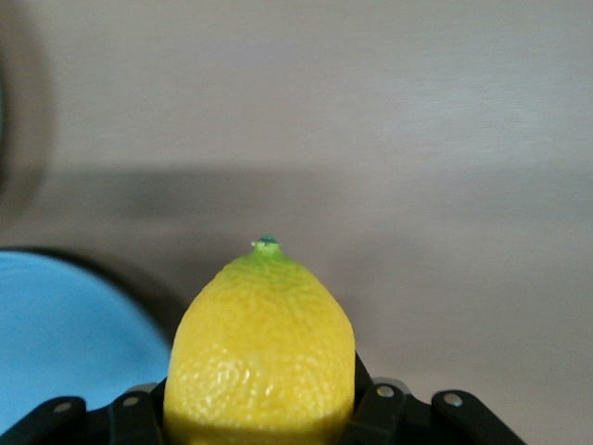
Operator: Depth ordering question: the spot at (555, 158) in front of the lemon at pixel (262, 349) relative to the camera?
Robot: No
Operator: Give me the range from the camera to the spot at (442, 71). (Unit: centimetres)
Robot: 19.0
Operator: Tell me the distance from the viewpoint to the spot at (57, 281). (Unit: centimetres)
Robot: 21.5
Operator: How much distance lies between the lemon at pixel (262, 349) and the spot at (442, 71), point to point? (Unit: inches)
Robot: 6.8
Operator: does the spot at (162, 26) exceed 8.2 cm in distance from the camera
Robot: Yes
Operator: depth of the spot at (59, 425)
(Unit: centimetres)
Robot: 9.7
